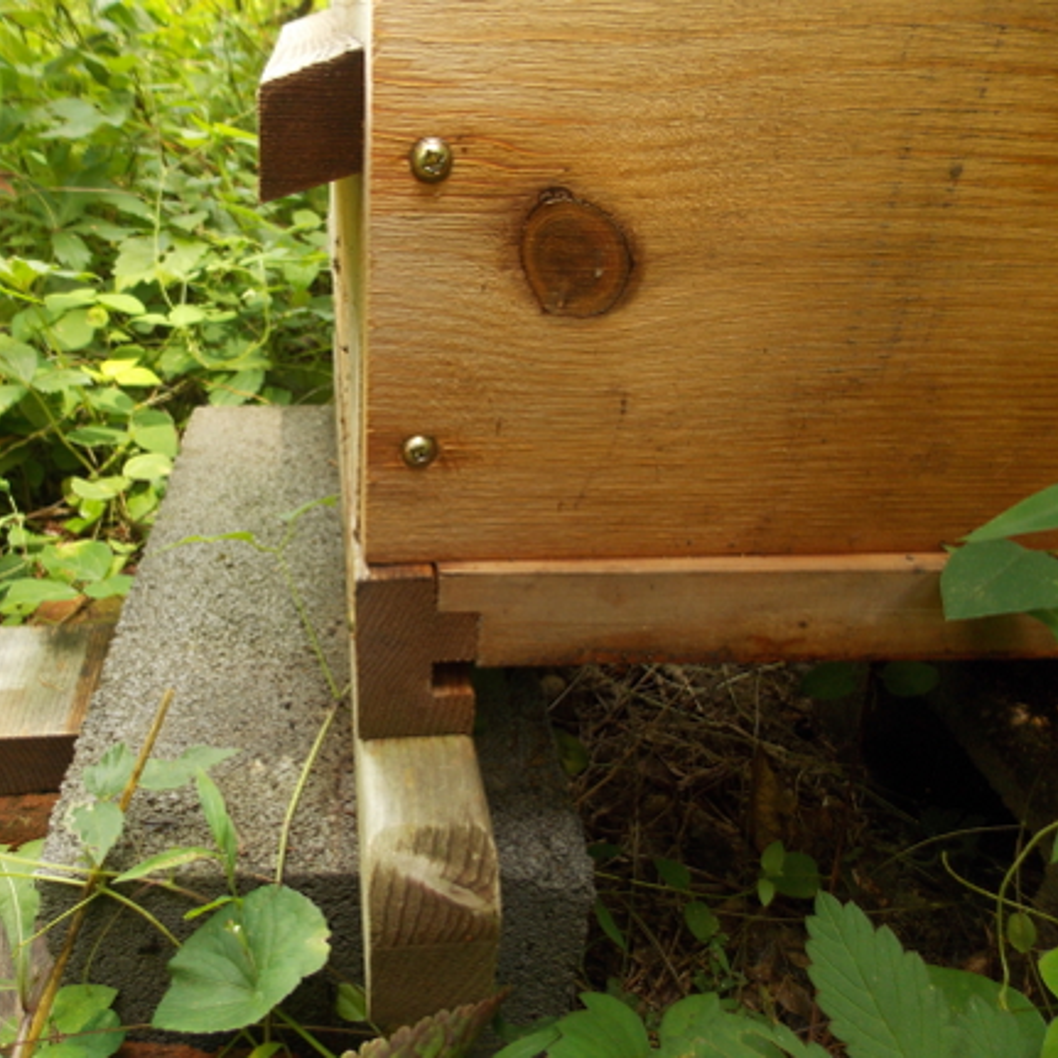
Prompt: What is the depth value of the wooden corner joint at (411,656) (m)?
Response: 0.301

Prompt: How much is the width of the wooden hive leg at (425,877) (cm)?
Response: 3.5

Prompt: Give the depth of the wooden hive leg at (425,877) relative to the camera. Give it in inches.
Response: 11.1

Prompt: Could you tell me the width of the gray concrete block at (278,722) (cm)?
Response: 17.6

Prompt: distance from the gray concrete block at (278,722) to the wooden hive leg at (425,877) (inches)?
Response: 3.8

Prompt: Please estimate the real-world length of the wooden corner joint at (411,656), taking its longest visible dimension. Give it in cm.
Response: 4.7

